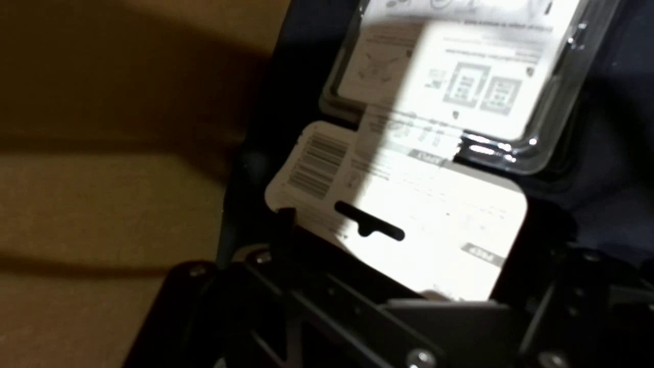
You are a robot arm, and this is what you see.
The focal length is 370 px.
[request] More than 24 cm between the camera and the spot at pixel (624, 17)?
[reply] no
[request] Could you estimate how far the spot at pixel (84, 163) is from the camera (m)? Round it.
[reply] 0.16 m
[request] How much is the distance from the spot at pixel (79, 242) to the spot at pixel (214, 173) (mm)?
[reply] 74 mm
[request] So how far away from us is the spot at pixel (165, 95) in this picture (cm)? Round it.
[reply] 18 cm
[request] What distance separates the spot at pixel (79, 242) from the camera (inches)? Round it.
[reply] 7 in
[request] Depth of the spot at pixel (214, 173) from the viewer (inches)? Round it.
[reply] 9 in
